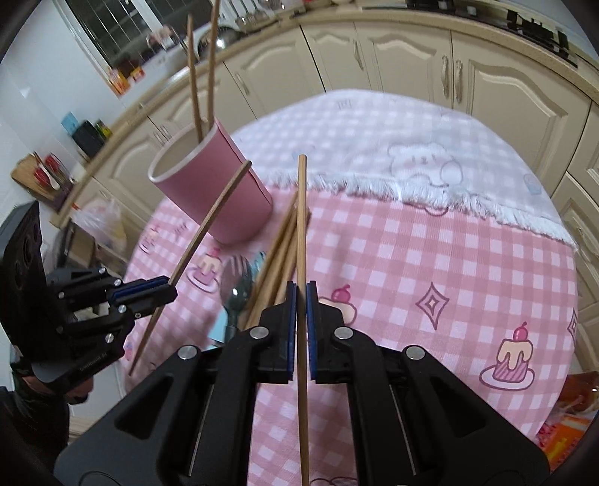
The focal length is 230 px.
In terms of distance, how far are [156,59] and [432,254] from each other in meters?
1.784

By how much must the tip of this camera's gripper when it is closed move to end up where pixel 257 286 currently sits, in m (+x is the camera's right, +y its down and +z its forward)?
(-0.039, 0.012, 0.062)

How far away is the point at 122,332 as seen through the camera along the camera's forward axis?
0.112 meters

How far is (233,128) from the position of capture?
3.524 ft

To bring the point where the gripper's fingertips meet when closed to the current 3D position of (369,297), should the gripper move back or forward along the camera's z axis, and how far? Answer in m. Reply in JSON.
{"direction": "forward", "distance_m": 0.036}

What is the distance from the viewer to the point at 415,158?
8.30 inches

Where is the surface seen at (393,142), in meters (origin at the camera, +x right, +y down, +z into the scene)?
(0.103, -0.098, 0.233)

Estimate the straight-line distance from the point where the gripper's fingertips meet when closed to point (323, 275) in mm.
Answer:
61

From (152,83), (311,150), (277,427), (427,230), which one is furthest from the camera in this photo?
(152,83)

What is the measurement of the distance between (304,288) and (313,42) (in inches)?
47.72

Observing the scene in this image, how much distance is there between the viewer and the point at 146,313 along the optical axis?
13.9cm

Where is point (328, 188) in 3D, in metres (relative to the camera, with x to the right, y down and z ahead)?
(0.027, -0.042, 0.232)

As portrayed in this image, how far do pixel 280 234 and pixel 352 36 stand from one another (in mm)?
902

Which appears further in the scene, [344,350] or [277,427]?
[277,427]

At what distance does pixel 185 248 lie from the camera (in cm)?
26.7

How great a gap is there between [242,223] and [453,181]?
21.0 centimetres

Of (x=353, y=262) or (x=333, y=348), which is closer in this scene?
(x=333, y=348)

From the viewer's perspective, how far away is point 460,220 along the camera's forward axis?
0.166m

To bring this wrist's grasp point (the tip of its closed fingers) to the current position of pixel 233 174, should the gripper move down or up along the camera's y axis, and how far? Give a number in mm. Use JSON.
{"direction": "up", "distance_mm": 85}

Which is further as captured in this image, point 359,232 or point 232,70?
point 232,70

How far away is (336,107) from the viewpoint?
309 millimetres

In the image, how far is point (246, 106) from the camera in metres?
1.027

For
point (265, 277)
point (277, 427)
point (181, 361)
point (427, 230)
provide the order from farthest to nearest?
1. point (265, 277)
2. point (427, 230)
3. point (277, 427)
4. point (181, 361)

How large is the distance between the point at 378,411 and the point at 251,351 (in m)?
0.044

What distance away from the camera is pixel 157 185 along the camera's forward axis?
0.164 meters

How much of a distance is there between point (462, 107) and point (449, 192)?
581 millimetres

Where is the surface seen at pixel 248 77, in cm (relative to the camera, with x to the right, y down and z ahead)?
(-25.9, -74.2, 92.2)
